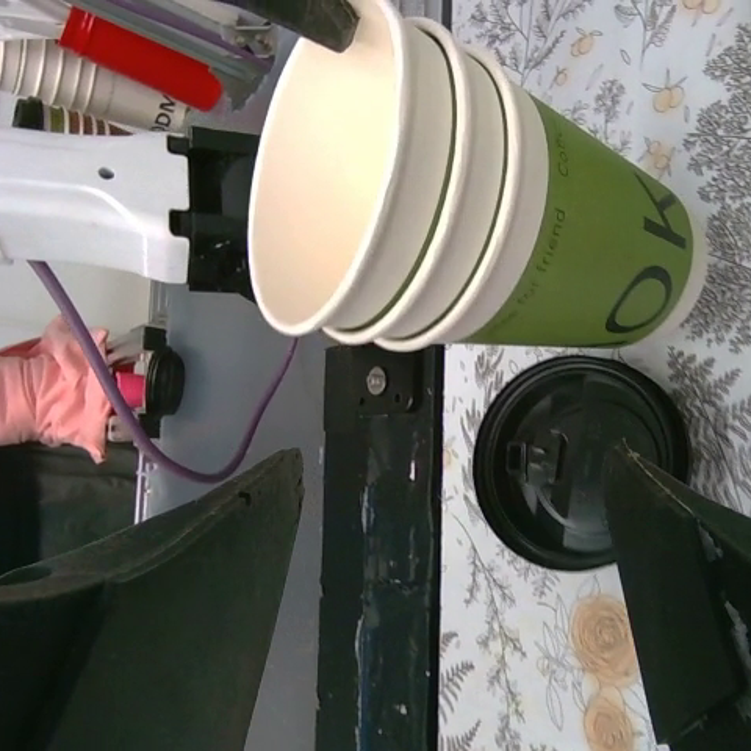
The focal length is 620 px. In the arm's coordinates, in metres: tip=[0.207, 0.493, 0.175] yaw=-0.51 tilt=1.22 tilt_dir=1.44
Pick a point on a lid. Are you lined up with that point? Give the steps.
Lid: pixel (576, 462)
Going straight down, the gripper lands at: (718, 476)
Gap right in the picture ≈ -0.055 m
Gap up in the picture ≈ 0.007 m
Picture right, in the arm's axes = (cos(yaw), sin(yaw)) = (cos(-0.51), sin(-0.51)) = (0.873, -0.488)
Picture up, in the arm's axes = (-sin(yaw), cos(yaw)) = (0.488, 0.873)
Move = gap right × picture right + gap up × picture up = -0.055 × (0.873, -0.488) + 0.007 × (0.488, 0.873) = (-0.045, 0.033) m
New position = tip + move = (0.207, 0.493) + (-0.045, 0.033) = (0.162, 0.526) m
Distance to move = √((-0.045)² + 0.033²) = 0.056 m
Lined up (within 0.02 m)? 0.056 ≥ 0.02, so no
